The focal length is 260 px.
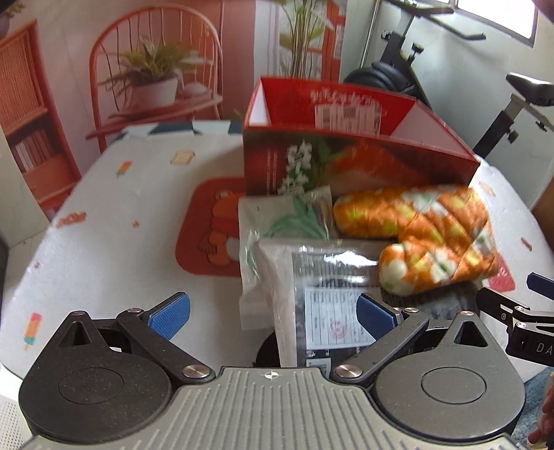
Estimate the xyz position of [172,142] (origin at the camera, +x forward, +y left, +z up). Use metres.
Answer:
(0.491, 0.209, 0.190)

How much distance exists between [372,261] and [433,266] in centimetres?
6.3

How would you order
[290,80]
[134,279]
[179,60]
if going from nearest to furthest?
[134,279] → [290,80] → [179,60]

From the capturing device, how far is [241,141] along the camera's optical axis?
493 millimetres

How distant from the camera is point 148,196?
37.8cm

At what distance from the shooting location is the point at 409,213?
0.837 feet

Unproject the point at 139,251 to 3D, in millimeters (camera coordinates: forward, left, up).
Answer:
(307, 175, -24)

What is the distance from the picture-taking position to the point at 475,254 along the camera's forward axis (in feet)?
0.748

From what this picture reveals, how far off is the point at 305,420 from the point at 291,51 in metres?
0.991

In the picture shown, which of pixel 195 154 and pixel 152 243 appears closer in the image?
pixel 152 243

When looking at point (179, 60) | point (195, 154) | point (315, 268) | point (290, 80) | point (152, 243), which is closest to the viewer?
point (315, 268)

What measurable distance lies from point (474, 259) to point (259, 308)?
24.3cm

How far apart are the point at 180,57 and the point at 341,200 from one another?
683 millimetres

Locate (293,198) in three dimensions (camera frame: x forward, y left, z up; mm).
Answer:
(316, -26, 44)

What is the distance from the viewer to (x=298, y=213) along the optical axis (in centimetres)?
30.3

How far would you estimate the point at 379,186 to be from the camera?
0.296 m

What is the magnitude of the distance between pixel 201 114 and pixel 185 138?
358mm

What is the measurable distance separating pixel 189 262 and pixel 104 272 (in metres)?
0.120

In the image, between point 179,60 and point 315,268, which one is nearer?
point 315,268

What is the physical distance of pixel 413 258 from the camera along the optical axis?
21.6cm

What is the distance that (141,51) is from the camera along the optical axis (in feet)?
1.731

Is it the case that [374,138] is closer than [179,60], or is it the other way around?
[374,138]

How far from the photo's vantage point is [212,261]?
30.6cm
